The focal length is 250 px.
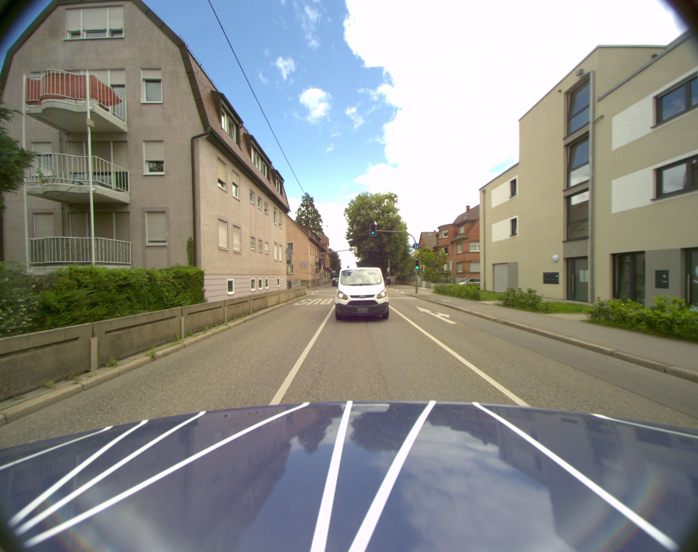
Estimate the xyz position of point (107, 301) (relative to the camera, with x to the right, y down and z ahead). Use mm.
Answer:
(-6011, 566, 6053)

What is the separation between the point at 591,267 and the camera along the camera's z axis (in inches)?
473

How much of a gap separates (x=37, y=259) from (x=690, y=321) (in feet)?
60.6

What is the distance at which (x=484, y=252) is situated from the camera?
22.1m

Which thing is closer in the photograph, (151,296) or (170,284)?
(151,296)

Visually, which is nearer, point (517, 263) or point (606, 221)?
point (606, 221)

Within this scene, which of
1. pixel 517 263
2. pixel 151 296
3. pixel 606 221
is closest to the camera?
pixel 151 296

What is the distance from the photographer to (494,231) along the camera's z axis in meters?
20.5

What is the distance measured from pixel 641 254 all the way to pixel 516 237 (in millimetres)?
7780

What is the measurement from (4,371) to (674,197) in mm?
17763

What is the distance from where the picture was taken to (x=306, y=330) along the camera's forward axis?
8.02 m

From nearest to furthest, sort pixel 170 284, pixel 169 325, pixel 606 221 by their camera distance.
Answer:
pixel 169 325, pixel 170 284, pixel 606 221

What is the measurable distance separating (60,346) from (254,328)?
520 cm

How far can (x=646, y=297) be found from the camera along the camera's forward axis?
994 centimetres

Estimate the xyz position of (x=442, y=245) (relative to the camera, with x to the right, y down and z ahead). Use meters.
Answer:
(15.21, -5.44, 40.69)

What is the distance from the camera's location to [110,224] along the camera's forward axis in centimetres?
983

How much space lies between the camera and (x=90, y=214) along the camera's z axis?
9.83 metres

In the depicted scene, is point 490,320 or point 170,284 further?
point 490,320

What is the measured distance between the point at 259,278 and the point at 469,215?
121ft

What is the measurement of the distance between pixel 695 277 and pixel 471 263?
2682cm

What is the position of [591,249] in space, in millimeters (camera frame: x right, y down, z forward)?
(11844, -1447, 12040)

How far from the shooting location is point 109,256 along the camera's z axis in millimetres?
9025

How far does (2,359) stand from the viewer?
3.05 m
